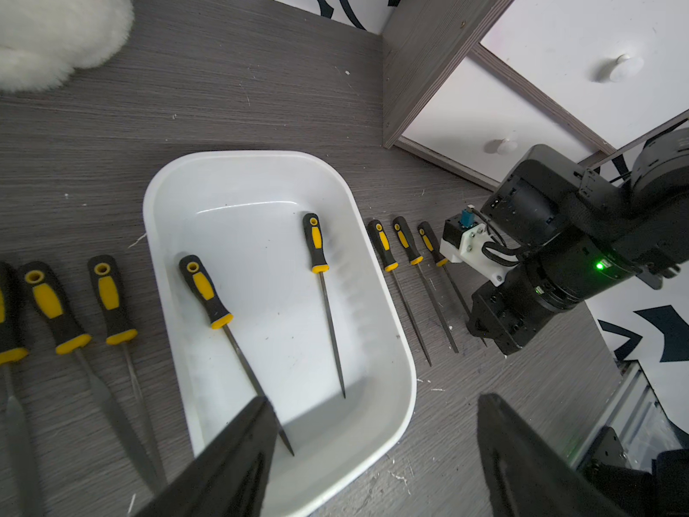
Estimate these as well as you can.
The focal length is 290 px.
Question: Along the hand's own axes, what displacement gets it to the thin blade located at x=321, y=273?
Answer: 5.1 cm left, 6.9 cm down, 19.5 cm forward

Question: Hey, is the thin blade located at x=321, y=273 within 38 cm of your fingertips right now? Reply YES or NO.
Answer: YES

